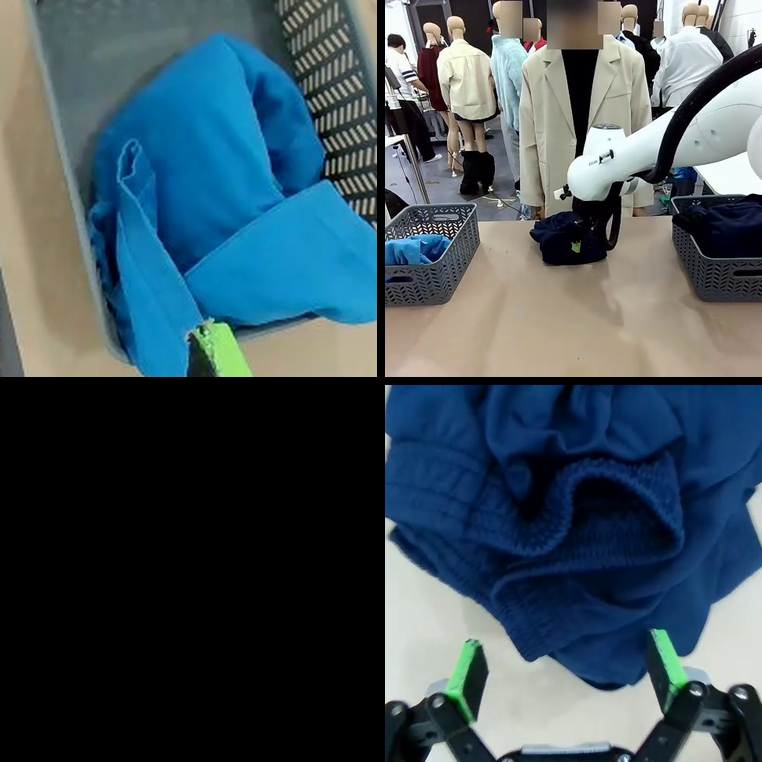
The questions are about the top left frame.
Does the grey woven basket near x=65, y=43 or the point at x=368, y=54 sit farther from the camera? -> the grey woven basket near x=65, y=43
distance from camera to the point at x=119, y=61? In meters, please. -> about 0.542 meters
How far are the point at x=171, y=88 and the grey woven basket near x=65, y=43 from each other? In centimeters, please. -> about 11.8 centimeters
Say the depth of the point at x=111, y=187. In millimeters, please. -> about 477 millimeters
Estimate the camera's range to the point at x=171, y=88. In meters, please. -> about 0.472 meters
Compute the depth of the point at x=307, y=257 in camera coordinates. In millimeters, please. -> about 398 millimeters
